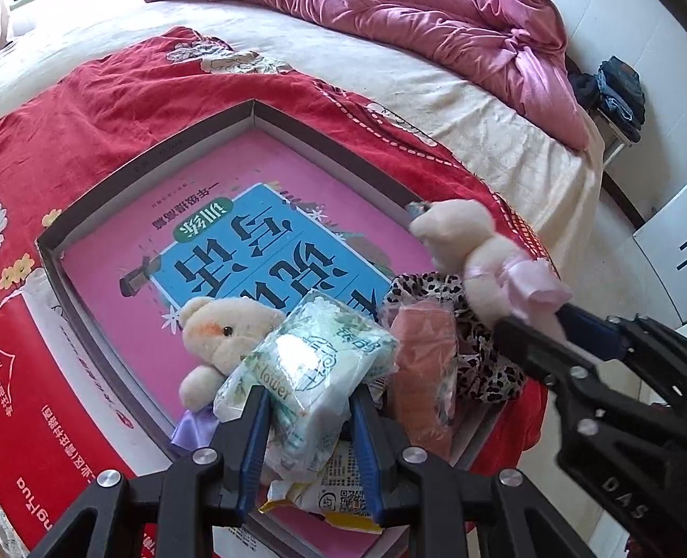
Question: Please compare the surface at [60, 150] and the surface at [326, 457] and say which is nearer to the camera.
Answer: the surface at [326, 457]

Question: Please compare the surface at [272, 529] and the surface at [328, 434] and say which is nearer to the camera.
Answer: the surface at [328, 434]

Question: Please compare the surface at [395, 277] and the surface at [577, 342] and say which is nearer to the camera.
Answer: the surface at [577, 342]

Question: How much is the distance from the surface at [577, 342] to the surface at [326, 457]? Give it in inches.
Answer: 5.4 inches

